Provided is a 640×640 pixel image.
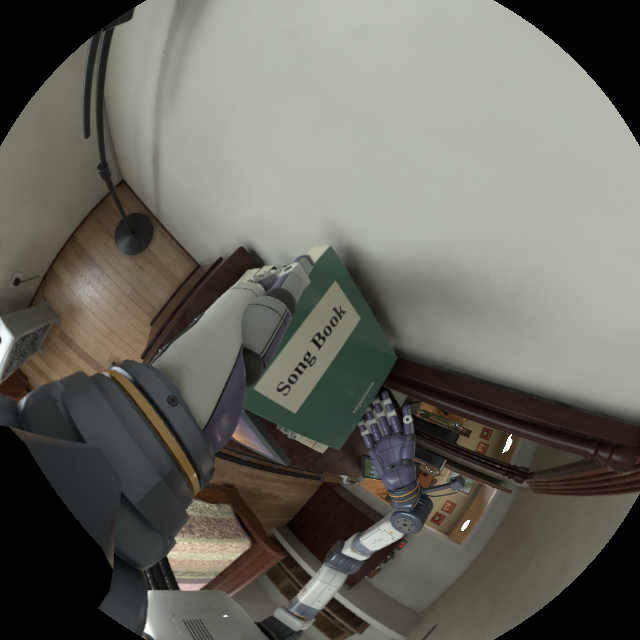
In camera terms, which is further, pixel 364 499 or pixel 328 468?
pixel 364 499

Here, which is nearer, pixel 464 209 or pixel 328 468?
pixel 464 209

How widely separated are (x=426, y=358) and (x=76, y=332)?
1650 millimetres

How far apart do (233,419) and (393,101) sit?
0.23 meters

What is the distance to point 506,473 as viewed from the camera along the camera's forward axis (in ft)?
2.01

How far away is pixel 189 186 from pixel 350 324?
519 millimetres

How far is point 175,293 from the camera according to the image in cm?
102.8

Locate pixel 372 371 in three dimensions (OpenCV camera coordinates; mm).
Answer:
(94, 92, 377)

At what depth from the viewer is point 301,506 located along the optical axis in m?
2.22

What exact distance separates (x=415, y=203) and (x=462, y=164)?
0.223ft

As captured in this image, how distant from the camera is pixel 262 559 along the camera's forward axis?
88.7cm

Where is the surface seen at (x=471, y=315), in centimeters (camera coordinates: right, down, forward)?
(20.9, -0.6, 25.3)

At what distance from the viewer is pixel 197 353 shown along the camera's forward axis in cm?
7.2

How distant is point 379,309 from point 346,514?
2.82m

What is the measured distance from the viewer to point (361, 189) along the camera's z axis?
209 millimetres

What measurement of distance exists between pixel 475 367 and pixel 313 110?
463 mm

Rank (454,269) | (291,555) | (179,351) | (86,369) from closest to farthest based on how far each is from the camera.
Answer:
(179,351)
(454,269)
(86,369)
(291,555)

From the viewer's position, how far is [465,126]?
0.298 ft

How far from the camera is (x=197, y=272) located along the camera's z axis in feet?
3.21

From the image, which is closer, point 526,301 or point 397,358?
point 526,301

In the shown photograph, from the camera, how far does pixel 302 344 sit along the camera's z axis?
0.27m

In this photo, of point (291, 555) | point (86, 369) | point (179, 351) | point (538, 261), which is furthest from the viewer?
point (291, 555)

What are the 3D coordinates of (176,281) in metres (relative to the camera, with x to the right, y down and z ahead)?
(-0.847, -0.227, 1.091)
